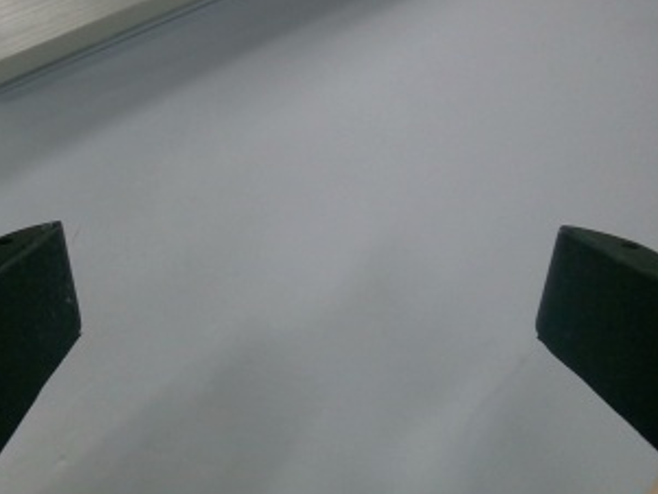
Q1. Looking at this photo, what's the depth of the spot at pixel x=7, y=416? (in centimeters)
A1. 6.6 centimeters

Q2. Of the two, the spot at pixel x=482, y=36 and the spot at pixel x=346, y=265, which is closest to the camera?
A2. the spot at pixel x=346, y=265

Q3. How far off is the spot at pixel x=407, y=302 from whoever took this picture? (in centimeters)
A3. 16.0 centimeters

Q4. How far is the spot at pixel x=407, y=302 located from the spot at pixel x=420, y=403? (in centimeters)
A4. 3.2 centimeters

